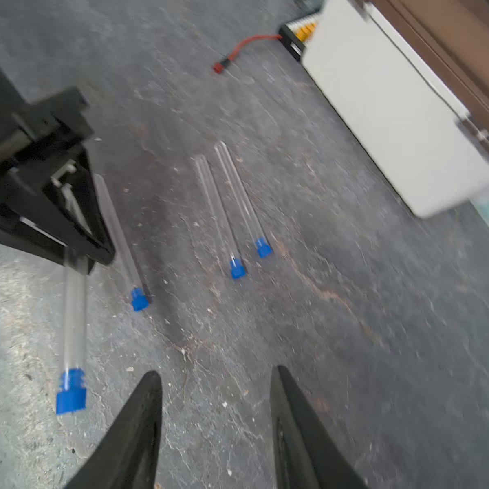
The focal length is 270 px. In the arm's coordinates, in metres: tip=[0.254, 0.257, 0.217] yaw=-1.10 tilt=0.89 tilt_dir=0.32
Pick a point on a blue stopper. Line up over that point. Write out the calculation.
Blue stopper: at (71, 398)
Going straight down, the gripper lands at: (177, 375)
Gap right in the image ≈ -0.065 m
Gap up in the image ≈ -0.006 m
Image right, in the arm's axes = (cos(yaw), sin(yaw)) = (cos(-1.10), sin(-1.10)) = (0.454, -0.891)
Image up, in the arm's axes = (-sin(yaw), cos(yaw)) = (0.891, 0.454)
Move = gap right × image right + gap up × image up = -0.065 × (0.454, -0.891) + (-0.006) × (0.891, 0.454) = (-0.035, 0.055) m
Target = tip + move = (0.254, 0.257) + (-0.035, 0.055) = (0.219, 0.312) m
Distance to move = √((-0.035)² + 0.055²) = 0.065 m
Lined up before moving (within 0.02 m)? 0.065 ≥ 0.02, so no
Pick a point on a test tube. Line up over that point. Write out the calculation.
Test tube: at (204, 170)
Going straight down, the gripper lands at: (177, 375)
Gap right in the image ≈ 0.022 m
Gap up in the image ≈ 0.232 m
Image right, in the arm's axes = (cos(yaw), sin(yaw)) = (cos(-1.10), sin(-1.10)) = (0.454, -0.891)
Image up, in the arm's axes = (-sin(yaw), cos(yaw)) = (0.891, 0.454)
Move = gap right × image right + gap up × image up = 0.022 × (0.454, -0.891) + 0.232 × (0.891, 0.454) = (0.217, 0.086) m
Target = tip + move = (0.254, 0.257) + (0.217, 0.086) = (0.471, 0.343) m
Distance to move = √(0.217² + 0.086²) = 0.233 m
Lined up before moving (within 0.02 m)? 0.233 ≥ 0.02, so no
